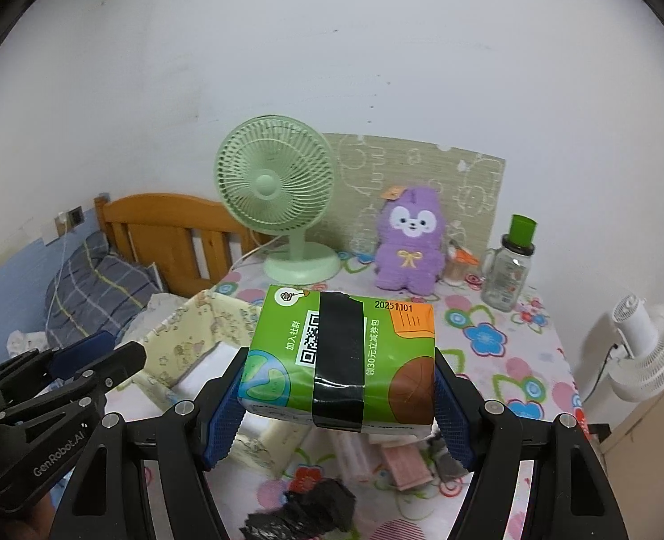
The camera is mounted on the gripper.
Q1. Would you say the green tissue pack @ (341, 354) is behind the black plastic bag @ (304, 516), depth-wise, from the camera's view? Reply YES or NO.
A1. NO

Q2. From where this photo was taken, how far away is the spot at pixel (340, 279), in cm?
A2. 55.5 cm

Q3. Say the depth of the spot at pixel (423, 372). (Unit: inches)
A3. 3.5 in

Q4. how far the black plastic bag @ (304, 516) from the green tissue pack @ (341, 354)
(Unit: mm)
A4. 191 mm

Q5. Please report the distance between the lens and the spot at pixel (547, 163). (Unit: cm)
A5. 41.8 cm

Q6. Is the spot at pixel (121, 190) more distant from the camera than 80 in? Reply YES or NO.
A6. NO

